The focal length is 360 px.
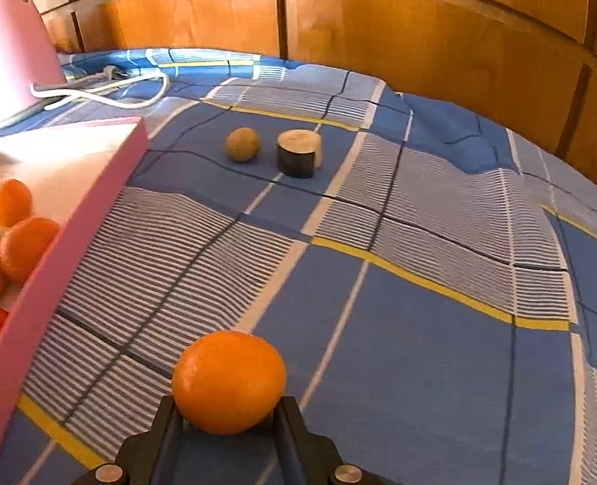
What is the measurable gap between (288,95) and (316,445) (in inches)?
13.69

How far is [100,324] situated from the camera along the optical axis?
142 mm

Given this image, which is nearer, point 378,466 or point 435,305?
point 378,466

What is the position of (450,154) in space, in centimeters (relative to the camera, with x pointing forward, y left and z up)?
(30.4, -14.3, 8.5)

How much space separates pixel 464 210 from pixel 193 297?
200 millimetres

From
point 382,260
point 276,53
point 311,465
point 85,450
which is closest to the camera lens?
point 311,465

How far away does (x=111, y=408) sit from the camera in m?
0.113

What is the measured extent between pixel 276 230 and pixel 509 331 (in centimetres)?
14.5

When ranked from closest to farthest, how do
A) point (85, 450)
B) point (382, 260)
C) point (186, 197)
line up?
1. point (85, 450)
2. point (382, 260)
3. point (186, 197)

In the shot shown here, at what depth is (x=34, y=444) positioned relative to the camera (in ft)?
0.308

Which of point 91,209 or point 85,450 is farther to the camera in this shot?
point 91,209

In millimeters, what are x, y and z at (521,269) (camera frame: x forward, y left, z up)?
(201, -148, -9)

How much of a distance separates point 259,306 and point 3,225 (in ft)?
0.555

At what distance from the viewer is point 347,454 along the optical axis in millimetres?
113

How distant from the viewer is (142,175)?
243 mm

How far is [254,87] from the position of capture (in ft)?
1.230

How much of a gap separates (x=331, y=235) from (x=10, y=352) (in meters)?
0.177

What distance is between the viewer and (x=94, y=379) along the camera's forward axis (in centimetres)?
12.0

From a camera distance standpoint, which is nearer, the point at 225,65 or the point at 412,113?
the point at 412,113

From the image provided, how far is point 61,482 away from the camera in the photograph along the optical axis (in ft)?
0.281

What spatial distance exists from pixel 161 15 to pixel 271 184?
407mm

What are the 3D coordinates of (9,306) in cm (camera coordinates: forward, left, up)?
(13.8, 14.8, -2.7)

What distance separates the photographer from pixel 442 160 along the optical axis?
0.295 m
